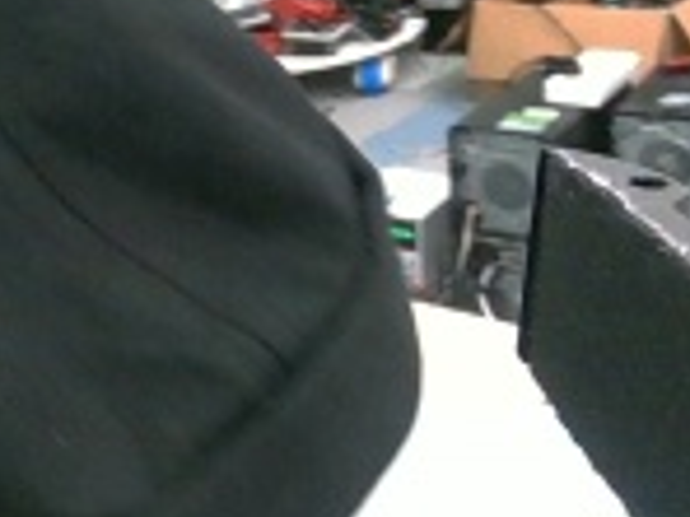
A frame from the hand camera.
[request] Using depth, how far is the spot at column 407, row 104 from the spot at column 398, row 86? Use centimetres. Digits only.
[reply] 18.4
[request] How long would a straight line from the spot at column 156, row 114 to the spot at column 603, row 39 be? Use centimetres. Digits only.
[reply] 264.7
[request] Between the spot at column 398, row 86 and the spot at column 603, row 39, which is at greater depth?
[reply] spot at column 398, row 86
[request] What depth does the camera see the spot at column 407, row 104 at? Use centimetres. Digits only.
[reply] 305.3
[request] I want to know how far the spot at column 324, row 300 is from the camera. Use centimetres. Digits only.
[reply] 18.6
